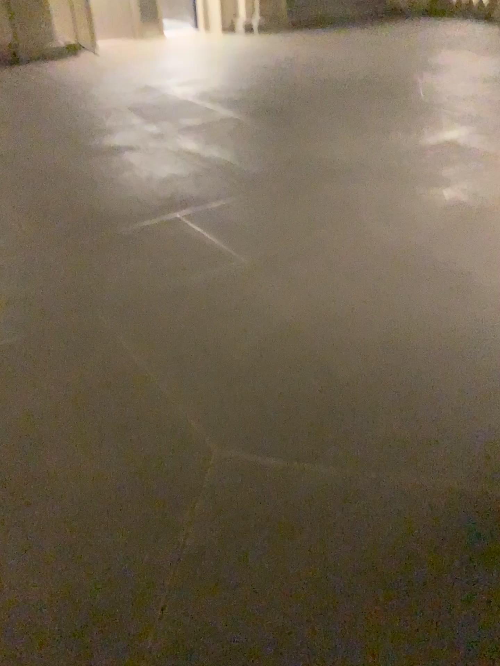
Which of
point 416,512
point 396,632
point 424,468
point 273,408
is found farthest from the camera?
point 273,408

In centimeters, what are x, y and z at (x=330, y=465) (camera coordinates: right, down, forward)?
(24, 42, 165)

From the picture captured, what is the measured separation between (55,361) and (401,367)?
1303mm

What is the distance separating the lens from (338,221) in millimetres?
3094

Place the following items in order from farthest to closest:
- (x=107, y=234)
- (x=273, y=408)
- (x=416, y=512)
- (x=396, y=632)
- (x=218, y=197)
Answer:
(x=218, y=197) > (x=107, y=234) > (x=273, y=408) > (x=416, y=512) > (x=396, y=632)

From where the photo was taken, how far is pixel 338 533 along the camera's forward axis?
1458 mm

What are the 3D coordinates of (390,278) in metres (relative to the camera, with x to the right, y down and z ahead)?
(0.65, -0.22, 2.56)

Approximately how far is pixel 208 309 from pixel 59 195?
1760 millimetres

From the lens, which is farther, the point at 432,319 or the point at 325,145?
the point at 325,145

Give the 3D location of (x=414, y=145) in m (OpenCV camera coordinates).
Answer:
(1.25, -1.36, 4.20)

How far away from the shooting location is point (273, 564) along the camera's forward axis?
139cm

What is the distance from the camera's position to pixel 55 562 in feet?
4.66

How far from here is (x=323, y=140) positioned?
439 centimetres

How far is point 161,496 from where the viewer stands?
1.58 metres

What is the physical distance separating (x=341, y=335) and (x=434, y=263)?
0.79 metres

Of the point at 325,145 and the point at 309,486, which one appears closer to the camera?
the point at 309,486

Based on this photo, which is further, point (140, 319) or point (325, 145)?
point (325, 145)

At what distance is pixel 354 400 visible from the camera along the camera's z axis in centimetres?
189

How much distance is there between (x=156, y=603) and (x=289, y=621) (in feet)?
1.04

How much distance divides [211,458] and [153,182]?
2500 mm

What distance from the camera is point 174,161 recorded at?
13.4 feet

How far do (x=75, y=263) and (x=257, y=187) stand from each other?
1337 mm

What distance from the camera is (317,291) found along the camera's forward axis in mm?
2484
